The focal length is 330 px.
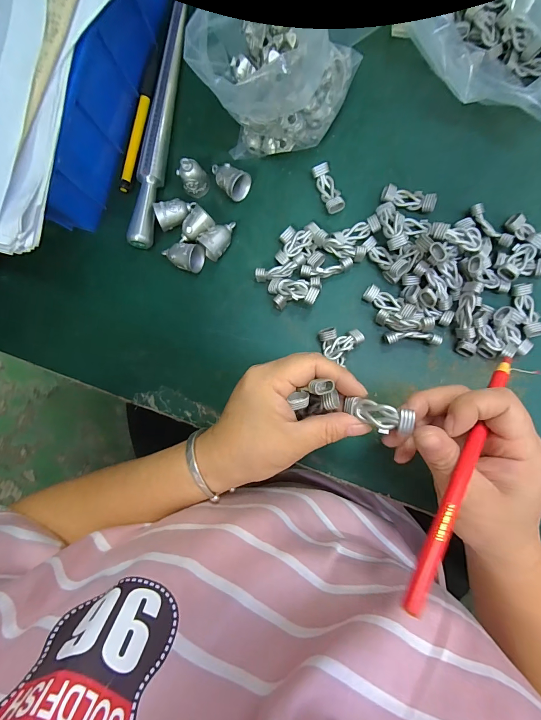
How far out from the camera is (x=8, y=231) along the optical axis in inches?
8.79

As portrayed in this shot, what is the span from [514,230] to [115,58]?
0.36 metres

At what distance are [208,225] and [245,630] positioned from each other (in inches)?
11.39

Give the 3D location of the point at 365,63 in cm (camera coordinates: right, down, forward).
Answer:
(8.7, -27.4, 30.5)

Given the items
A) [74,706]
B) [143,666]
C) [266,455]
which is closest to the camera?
[74,706]

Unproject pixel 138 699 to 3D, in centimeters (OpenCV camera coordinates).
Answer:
(-5.1, 13.2, 12.8)

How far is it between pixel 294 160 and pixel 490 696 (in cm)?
38.9

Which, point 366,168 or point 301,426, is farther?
point 366,168

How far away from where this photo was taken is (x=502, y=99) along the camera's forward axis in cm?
26.3

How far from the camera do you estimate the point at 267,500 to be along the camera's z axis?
0.24 m

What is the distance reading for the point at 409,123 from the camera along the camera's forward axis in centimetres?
30.3

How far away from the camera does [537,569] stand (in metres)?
0.20

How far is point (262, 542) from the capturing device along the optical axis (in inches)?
8.07

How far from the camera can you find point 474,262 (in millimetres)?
269

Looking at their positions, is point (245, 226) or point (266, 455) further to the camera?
point (245, 226)

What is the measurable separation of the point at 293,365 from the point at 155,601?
140 millimetres

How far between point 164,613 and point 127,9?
0.43m

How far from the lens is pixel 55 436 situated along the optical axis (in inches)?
44.90

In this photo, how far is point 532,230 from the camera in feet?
0.92

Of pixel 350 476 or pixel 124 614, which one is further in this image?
pixel 350 476

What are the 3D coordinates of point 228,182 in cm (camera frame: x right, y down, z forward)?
(-3.6, -15.5, 28.9)

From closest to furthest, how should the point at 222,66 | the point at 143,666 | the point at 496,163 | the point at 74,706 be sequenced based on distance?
the point at 74,706 < the point at 143,666 < the point at 222,66 < the point at 496,163

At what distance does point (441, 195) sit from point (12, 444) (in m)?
1.45
